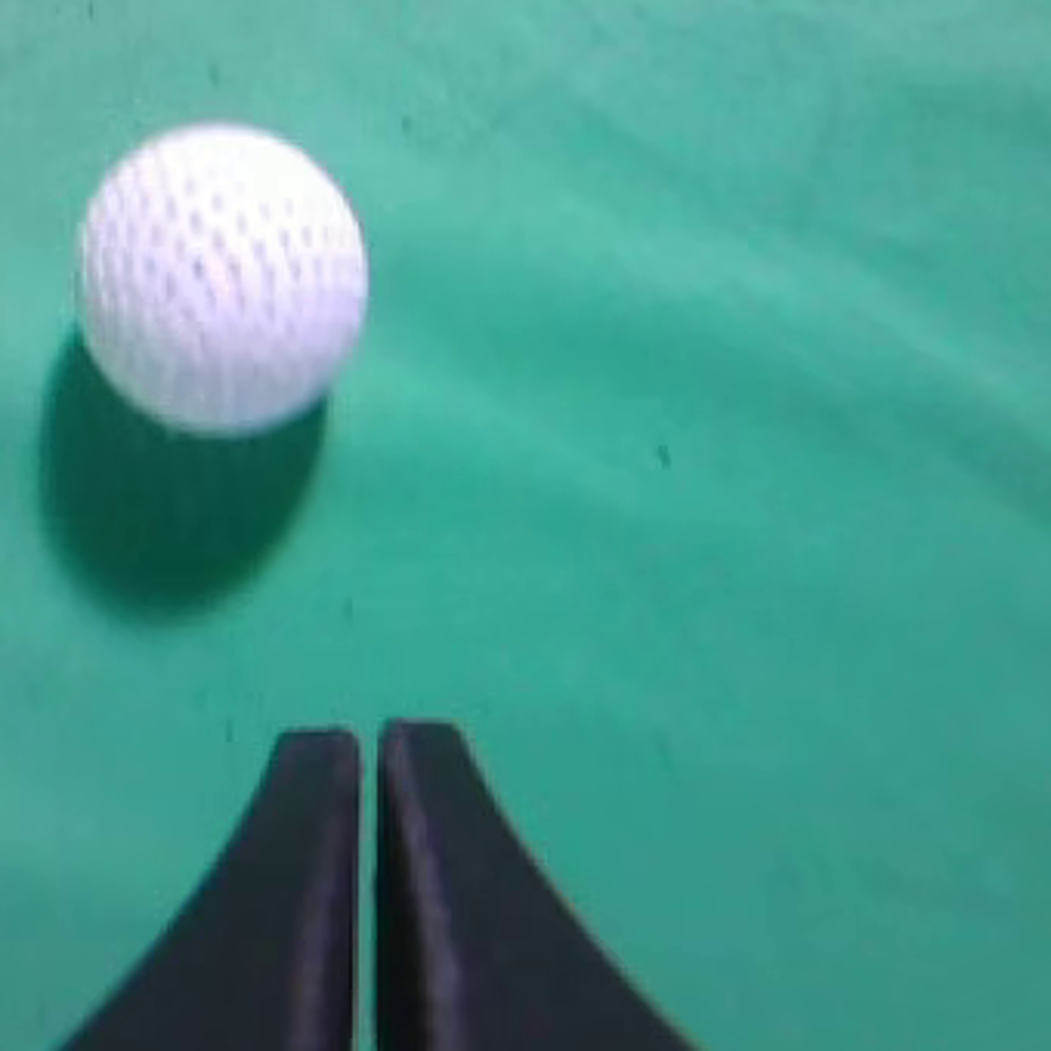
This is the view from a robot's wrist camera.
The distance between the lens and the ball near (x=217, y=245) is 19 cm.
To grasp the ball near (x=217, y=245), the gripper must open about 4 cm.
